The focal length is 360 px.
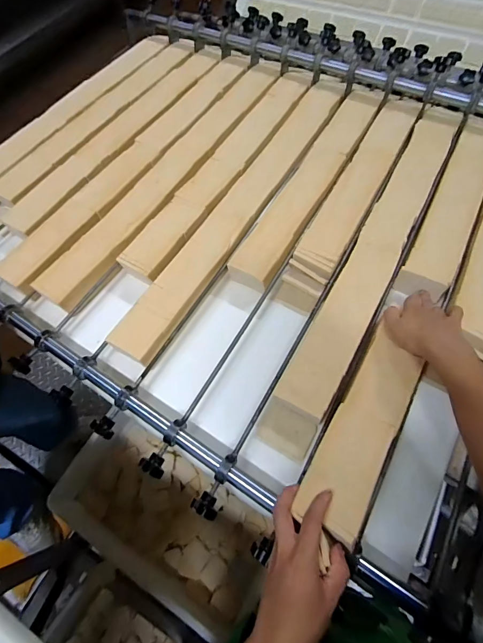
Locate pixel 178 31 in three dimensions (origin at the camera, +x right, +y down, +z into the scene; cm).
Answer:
(-17.2, -80.2, 93.1)

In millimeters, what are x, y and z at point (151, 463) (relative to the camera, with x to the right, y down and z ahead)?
(-123, 193, 510)

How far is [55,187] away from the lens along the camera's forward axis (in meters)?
0.76

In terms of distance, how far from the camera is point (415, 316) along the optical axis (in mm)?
502

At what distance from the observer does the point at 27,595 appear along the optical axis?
49.07 inches

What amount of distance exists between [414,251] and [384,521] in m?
0.42

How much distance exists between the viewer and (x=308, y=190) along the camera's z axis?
68.1 cm

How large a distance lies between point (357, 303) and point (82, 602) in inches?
54.47

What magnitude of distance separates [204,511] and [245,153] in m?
0.67

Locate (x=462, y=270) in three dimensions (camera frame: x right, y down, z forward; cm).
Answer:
(36.6, -8.7, 58.3)

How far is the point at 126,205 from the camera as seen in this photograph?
713 millimetres

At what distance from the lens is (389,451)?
1.604ft

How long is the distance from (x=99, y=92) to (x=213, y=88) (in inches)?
12.09

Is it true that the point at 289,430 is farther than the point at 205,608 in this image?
No

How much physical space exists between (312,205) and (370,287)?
0.20 meters

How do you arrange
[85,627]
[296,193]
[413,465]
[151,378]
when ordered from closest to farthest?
[413,465] < [151,378] < [296,193] < [85,627]

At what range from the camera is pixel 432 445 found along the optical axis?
532 millimetres

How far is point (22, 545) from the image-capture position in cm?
124.4

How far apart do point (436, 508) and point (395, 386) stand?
16.8 centimetres

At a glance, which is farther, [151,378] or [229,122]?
[229,122]

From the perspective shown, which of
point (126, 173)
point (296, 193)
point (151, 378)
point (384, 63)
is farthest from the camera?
point (384, 63)

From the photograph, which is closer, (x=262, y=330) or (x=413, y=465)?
(x=413, y=465)

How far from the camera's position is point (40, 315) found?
2.294 ft
